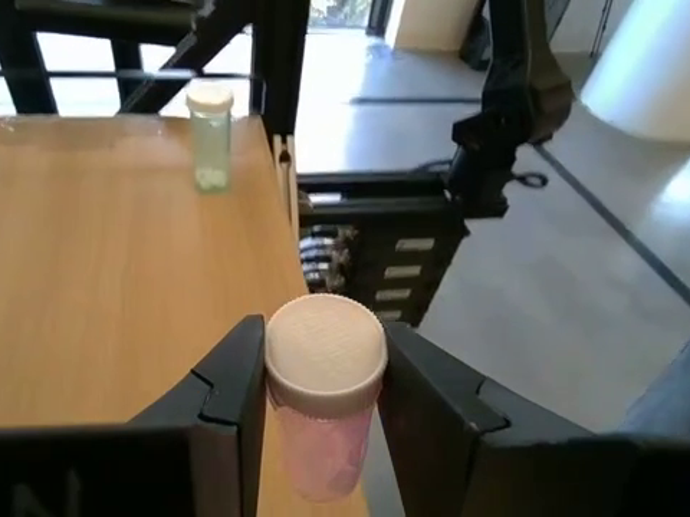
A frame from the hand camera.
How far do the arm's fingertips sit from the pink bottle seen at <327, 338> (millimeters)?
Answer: 7 mm
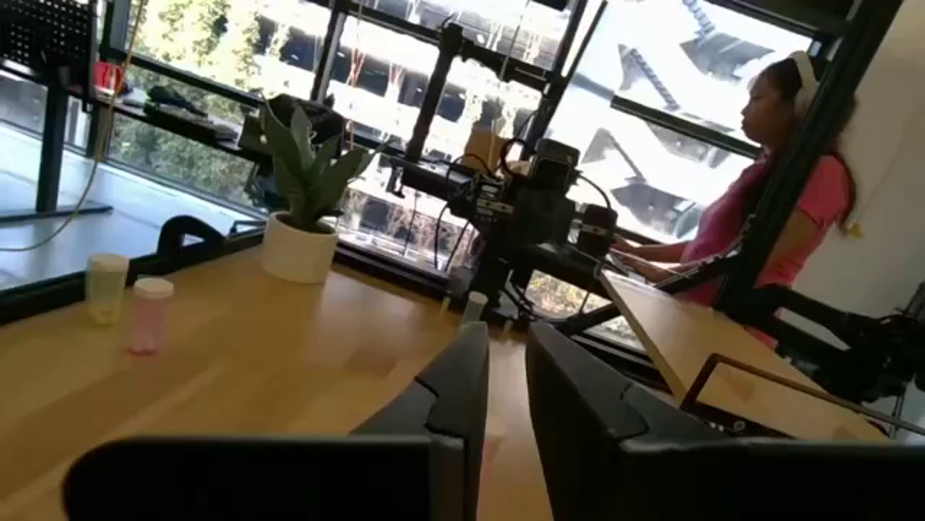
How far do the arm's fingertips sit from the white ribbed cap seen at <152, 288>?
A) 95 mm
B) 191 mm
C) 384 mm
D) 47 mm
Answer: C) 384 mm
